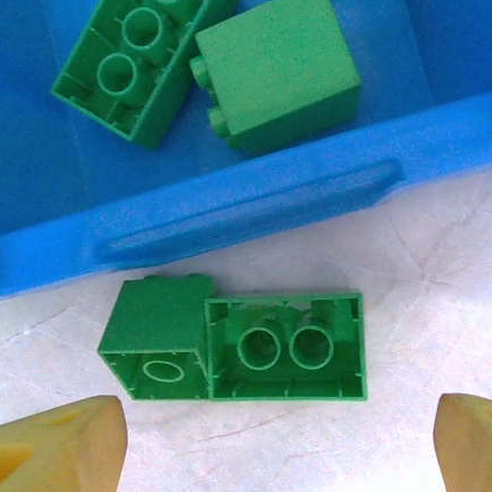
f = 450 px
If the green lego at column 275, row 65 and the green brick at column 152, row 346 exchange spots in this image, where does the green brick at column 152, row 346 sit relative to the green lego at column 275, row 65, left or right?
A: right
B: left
A
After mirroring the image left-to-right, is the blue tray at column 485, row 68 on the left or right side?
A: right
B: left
B
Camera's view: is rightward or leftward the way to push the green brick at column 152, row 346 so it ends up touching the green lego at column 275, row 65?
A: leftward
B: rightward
B
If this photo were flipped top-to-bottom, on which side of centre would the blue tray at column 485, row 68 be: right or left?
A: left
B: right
B
